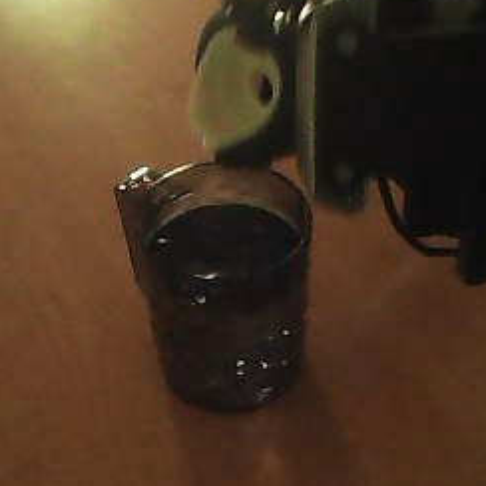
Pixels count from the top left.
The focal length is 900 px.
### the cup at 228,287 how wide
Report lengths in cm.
7.5 cm

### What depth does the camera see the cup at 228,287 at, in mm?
380 mm

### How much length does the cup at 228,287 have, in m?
0.120 m

